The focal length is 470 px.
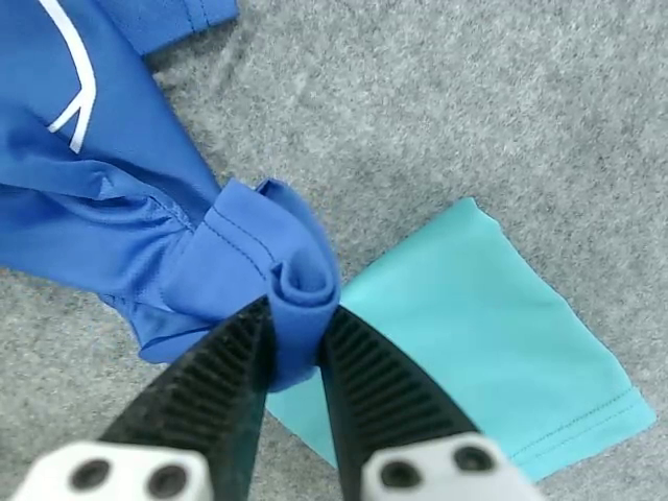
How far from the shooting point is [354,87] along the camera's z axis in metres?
0.21

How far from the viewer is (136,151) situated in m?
0.19

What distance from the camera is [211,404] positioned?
0.305 ft

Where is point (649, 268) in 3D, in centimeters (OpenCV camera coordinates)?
(18.1, 1.3, 26.8)

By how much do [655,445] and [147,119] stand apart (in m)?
0.38

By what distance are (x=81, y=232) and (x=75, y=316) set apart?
0.06 meters

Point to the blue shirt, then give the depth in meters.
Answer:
(115, 218), 0.185 meters

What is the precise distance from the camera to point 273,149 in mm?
214

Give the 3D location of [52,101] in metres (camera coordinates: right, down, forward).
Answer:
(-0.103, -0.054, 0.177)

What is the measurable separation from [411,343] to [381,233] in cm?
5.9

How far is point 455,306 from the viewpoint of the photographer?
23.7 centimetres

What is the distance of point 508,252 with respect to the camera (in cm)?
22.8

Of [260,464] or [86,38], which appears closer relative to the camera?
[86,38]

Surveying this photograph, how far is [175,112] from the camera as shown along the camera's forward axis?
0.20 metres

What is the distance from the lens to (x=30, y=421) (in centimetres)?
23.7

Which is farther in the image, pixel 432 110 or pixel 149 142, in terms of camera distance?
pixel 432 110

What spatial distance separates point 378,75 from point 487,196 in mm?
82

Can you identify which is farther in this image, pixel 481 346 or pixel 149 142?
pixel 481 346
